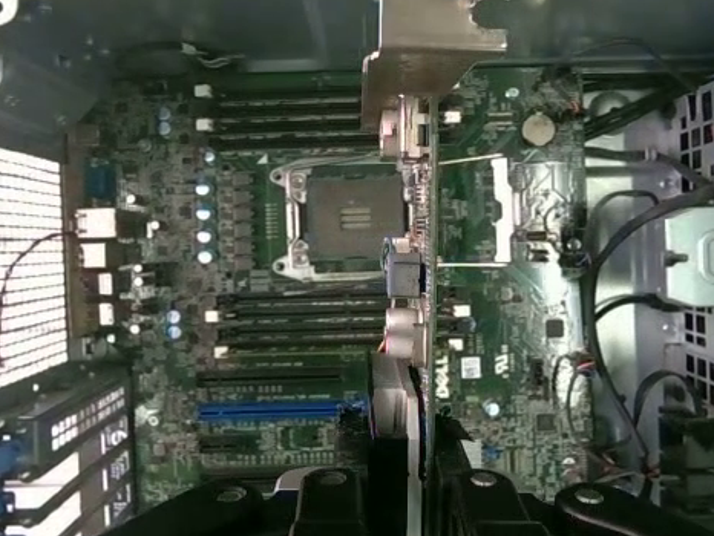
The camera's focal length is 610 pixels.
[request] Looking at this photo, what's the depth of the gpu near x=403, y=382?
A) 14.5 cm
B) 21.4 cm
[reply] A
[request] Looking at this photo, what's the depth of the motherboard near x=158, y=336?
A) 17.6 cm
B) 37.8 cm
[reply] B
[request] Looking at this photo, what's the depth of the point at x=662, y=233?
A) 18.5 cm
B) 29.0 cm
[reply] B
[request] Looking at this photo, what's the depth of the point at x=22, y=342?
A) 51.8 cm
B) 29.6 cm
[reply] B
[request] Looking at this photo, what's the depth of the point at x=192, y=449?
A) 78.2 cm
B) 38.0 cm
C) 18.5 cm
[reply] B
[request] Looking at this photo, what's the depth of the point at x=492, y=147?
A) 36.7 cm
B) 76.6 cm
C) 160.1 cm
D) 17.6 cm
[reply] A
